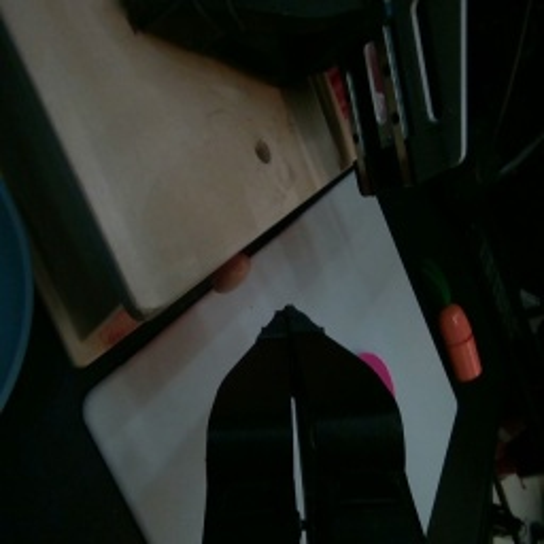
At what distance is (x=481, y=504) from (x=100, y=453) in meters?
0.411

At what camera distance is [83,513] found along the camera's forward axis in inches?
5.96

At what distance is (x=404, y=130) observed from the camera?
15.7 cm

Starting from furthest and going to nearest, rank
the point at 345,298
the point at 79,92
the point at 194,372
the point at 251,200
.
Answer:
1. the point at 345,298
2. the point at 194,372
3. the point at 251,200
4. the point at 79,92

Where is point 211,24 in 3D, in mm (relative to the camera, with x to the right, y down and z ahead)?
(-19, -59, 105)

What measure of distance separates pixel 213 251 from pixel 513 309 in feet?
2.256

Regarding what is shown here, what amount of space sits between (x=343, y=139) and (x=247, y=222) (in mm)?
80

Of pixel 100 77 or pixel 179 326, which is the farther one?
pixel 179 326

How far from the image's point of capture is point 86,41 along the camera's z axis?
9.4cm

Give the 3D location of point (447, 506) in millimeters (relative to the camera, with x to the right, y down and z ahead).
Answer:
(176, 176, 329)

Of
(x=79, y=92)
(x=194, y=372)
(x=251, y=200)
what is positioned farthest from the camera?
(x=194, y=372)

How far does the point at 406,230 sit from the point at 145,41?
0.360 meters

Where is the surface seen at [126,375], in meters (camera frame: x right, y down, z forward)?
(-0.076, 0.040, 0.173)

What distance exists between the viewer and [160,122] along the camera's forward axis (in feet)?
0.345

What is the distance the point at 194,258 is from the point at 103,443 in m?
0.103

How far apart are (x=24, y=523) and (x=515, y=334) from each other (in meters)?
0.720

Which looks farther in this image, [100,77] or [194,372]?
[194,372]

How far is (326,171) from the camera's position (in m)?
0.162

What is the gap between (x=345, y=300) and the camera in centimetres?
29.6

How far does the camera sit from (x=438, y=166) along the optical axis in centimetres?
15.7

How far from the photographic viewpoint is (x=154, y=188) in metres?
0.100

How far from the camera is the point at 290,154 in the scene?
145mm

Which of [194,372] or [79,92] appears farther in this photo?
[194,372]
